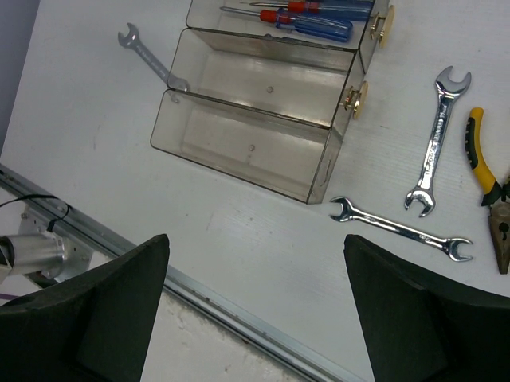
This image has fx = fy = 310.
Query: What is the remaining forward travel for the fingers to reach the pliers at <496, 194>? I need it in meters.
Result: Close to 0.110 m.
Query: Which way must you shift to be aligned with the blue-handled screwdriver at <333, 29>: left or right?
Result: The answer is right.
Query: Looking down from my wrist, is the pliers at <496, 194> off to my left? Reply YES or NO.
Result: NO
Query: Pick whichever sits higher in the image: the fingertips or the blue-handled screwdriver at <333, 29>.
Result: The blue-handled screwdriver at <333, 29> is higher in the image.
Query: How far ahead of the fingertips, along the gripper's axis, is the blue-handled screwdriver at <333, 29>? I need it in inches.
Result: 11.6 in along the approach axis.
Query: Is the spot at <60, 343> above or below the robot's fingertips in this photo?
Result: In the photo, the spot at <60, 343> is below the robot's fingertips.
